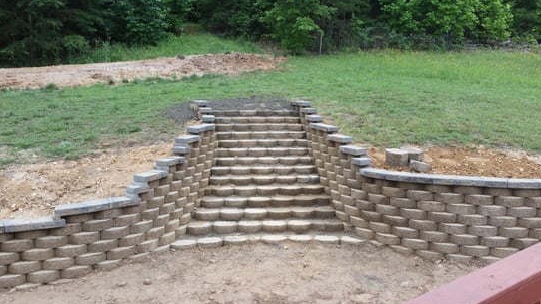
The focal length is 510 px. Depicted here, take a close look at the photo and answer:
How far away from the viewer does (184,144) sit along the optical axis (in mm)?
6838

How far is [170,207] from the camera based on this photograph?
21.0 ft

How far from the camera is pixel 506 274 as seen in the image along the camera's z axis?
56.4 inches

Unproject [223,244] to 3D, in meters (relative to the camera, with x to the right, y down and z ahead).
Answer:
(-0.58, 1.15, 6.30)

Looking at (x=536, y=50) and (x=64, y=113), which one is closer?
(x=64, y=113)

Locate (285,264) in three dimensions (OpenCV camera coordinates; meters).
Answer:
(0.17, 1.29, 5.82)

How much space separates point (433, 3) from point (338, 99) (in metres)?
15.0

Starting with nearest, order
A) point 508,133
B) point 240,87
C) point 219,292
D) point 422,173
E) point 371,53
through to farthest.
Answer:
point 219,292 < point 422,173 < point 508,133 < point 240,87 < point 371,53

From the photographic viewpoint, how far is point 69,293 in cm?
528

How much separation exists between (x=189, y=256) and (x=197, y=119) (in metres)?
3.01

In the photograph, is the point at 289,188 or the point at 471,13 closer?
the point at 289,188

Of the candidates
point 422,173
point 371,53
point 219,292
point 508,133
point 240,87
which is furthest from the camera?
point 371,53

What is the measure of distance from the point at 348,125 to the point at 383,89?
3186 mm

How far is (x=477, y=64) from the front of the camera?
54.9 ft

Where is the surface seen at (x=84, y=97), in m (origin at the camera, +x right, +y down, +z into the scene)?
(-3.90, -1.14, 10.60)

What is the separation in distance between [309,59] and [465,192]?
1254 cm

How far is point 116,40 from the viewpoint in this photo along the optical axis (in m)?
20.6

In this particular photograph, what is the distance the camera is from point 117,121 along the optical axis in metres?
8.49

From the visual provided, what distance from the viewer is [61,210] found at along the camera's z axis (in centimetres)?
534

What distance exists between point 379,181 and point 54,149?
4.57 meters

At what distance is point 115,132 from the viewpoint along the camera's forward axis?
7953mm

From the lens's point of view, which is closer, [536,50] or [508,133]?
[508,133]

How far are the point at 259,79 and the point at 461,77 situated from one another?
5.40 meters
